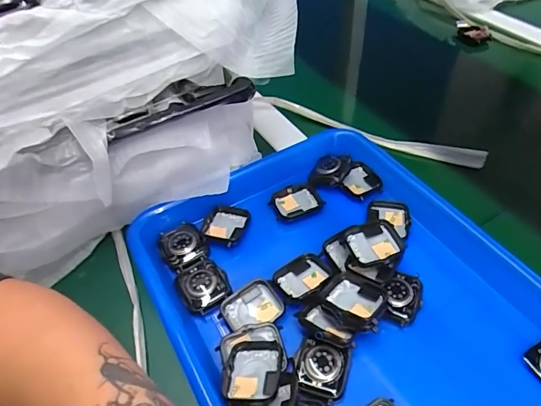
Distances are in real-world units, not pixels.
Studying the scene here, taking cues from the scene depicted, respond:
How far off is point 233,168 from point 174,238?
0.086 meters

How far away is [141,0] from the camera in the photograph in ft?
0.986

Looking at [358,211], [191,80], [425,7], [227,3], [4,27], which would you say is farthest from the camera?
[425,7]

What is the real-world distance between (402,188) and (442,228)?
0.059 metres

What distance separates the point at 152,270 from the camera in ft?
1.186

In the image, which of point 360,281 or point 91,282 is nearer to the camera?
point 360,281

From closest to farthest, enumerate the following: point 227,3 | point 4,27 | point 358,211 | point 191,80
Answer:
1. point 4,27
2. point 227,3
3. point 191,80
4. point 358,211

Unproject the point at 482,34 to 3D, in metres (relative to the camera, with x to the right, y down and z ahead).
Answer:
(0.310, -0.246, 0.596)

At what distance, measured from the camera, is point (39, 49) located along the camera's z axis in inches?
11.08

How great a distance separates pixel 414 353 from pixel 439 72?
3.240 feet

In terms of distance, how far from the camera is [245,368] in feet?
0.962

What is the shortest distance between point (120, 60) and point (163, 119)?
0.167 ft

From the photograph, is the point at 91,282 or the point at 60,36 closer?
the point at 60,36

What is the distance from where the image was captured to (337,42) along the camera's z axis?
2.934 ft

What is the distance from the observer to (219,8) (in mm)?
306

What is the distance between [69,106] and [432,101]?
3.792 feet

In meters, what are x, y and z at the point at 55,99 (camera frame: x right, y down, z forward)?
(-0.147, -0.071, 0.298)

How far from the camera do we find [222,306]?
32.8cm

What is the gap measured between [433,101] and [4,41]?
3.961 ft

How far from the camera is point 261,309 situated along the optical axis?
33.1cm

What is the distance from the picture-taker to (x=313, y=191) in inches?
15.99

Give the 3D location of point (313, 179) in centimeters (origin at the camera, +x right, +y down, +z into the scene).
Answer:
(4.4, -2.3, 41.7)

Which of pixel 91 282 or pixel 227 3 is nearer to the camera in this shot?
pixel 227 3
